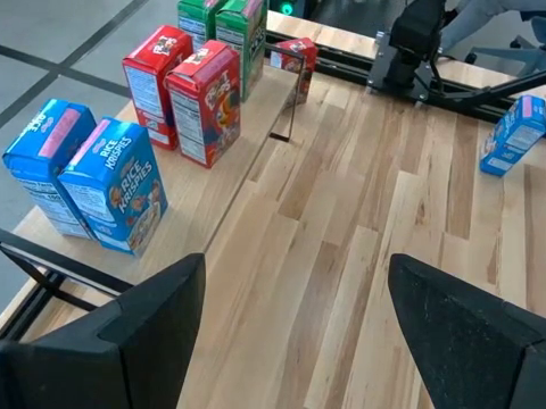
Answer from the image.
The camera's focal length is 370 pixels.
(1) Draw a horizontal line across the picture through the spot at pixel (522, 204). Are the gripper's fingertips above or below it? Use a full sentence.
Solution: The gripper's fingertips appear below the spot at pixel (522, 204) in the picture.
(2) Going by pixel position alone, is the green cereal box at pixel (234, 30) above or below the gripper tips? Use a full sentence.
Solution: In the picture, the green cereal box at pixel (234, 30) is above the gripper tips.
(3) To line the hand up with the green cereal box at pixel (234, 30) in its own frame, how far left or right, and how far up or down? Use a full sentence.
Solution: The sideways and vertical offset from the gripper's axis to the green cereal box at pixel (234, 30) is 5.1 centimetres to the left and 10.5 centimetres up.
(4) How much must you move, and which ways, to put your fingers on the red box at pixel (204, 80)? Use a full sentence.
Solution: Expressed in the hand's own frame, the displacement to the red box at pixel (204, 80) is 7.3 centimetres to the left, 5.0 centimetres up and 27.8 centimetres forward.
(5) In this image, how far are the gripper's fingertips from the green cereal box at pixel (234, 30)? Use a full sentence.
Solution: Measured at the fingertips, my distance to the green cereal box at pixel (234, 30) is 39.8 centimetres.
